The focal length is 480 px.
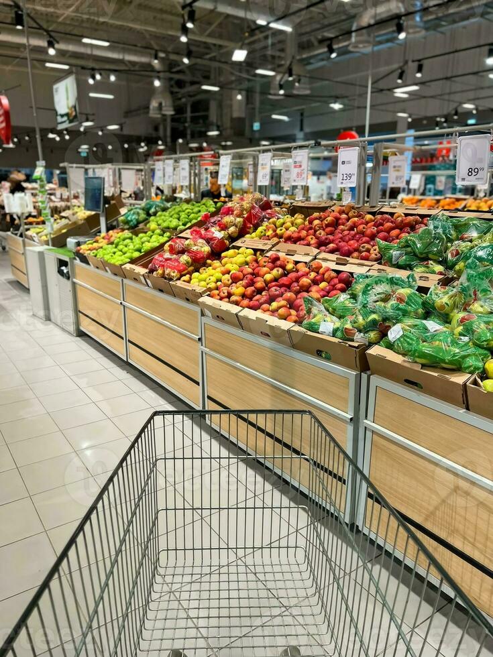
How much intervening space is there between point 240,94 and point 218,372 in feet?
57.4

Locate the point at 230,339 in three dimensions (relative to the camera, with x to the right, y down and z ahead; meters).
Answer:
(-0.11, 0.07, 3.11)

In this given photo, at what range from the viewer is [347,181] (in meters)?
3.70

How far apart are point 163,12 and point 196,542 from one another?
14040 millimetres

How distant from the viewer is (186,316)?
3.62 m

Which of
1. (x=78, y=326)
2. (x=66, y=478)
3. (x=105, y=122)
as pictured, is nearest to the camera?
(x=66, y=478)

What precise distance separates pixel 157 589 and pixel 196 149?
72.8 feet

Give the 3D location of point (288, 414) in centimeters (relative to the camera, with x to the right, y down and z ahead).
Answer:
(23, 49, 269)

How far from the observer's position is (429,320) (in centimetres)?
221

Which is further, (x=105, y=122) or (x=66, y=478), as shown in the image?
(x=105, y=122)

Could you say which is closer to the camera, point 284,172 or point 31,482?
point 31,482

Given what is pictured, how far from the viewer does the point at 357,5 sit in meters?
5.68

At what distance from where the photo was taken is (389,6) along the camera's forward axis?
27.5 ft

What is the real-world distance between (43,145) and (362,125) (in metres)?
14.4

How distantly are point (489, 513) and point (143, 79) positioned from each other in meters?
22.2

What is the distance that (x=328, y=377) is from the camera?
2412 millimetres

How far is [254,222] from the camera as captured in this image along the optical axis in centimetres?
437

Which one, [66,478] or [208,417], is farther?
[208,417]

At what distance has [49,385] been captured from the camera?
435cm

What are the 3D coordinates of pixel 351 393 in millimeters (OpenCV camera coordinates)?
(502, 311, 2287)

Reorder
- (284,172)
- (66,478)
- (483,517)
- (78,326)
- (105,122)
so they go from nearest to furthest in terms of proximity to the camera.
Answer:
(483,517), (66,478), (284,172), (78,326), (105,122)

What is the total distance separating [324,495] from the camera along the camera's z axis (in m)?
2.44

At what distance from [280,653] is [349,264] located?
219 centimetres
